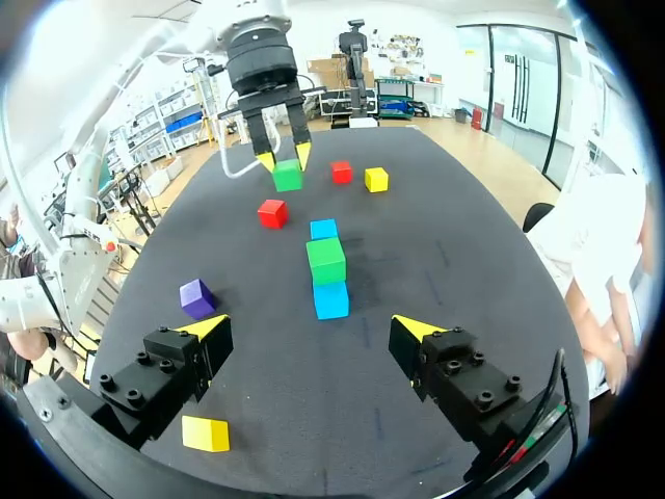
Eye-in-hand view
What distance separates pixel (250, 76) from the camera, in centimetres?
14.9
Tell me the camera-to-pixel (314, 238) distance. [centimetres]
24.8
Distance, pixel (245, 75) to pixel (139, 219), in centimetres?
163.3
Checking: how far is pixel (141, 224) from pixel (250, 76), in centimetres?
165.1
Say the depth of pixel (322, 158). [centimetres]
47.1
